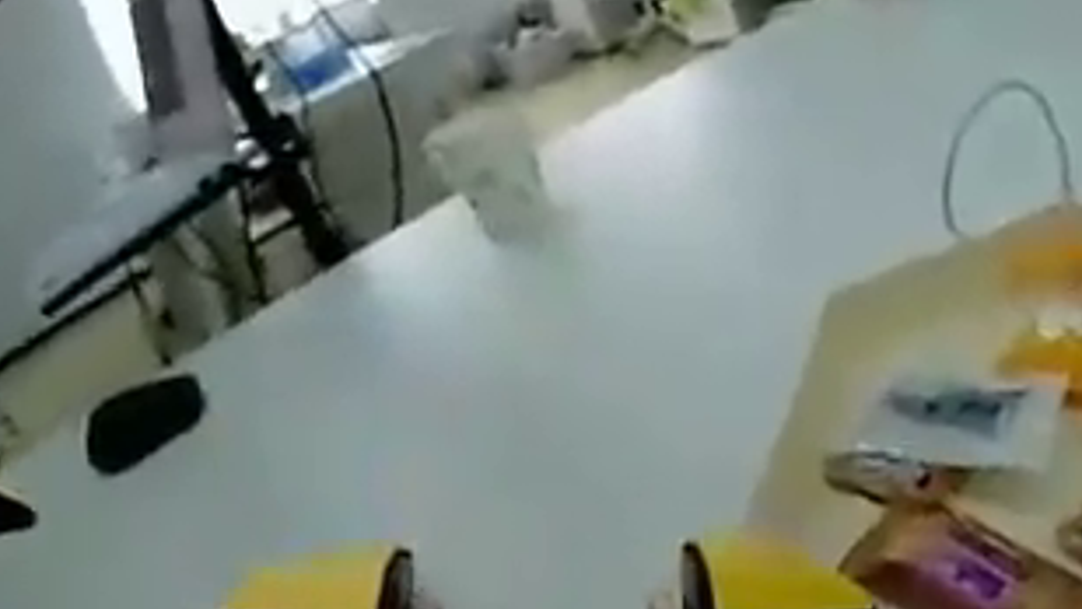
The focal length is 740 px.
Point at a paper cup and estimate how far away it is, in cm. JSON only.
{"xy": [484, 159], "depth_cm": 52.6}
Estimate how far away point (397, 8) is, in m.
4.695
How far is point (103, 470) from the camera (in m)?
0.498
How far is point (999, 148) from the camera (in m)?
0.368
